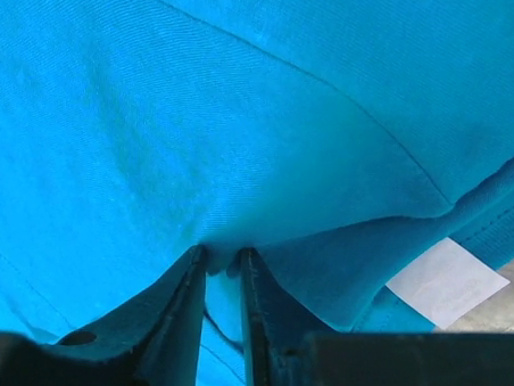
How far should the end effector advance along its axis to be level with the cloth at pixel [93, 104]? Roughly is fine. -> Looks like 0.02 metres.
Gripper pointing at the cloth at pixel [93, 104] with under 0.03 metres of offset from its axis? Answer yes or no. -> no
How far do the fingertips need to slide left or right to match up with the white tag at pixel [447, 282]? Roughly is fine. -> It comes to 0.07 metres to the right.
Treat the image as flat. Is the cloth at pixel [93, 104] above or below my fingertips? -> In the image, the cloth at pixel [93, 104] is above the fingertips.
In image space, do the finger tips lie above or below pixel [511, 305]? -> The finger tips appear above pixel [511, 305] in the image.
